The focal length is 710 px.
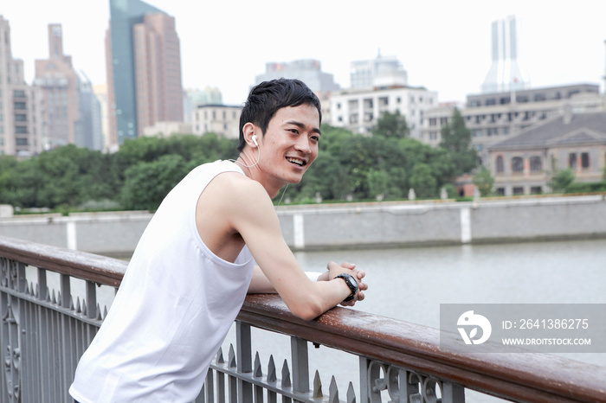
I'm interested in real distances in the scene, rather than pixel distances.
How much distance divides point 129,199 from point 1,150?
131 feet

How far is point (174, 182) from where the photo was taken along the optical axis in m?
34.0

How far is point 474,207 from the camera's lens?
30703 millimetres

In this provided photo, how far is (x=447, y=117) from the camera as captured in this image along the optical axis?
64.6 metres

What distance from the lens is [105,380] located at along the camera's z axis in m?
1.63

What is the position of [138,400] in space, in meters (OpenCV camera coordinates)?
(-0.37, 0.44, 1.57)

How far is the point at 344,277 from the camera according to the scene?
5.59ft

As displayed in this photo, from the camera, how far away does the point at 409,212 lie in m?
30.6

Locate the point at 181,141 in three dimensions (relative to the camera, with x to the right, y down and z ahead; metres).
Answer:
(-8.02, -3.97, 46.69)

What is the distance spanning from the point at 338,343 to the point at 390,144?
140 feet

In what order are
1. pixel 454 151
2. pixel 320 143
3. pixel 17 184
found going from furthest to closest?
pixel 454 151
pixel 320 143
pixel 17 184

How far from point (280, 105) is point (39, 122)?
246 feet

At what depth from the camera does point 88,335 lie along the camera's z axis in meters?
2.26

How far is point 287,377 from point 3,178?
1538 inches

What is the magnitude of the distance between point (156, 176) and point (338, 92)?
39732 millimetres

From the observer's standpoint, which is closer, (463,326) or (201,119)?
(463,326)

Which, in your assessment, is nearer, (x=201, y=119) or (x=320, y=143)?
(x=320, y=143)

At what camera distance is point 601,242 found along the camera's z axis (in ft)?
100

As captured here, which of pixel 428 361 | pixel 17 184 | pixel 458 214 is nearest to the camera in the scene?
pixel 428 361

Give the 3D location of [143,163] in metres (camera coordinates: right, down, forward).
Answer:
(-8.77, -2.11, 38.88)

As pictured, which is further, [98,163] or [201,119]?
[201,119]

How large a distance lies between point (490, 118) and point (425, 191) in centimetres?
2344

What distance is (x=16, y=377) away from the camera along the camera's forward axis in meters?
2.75
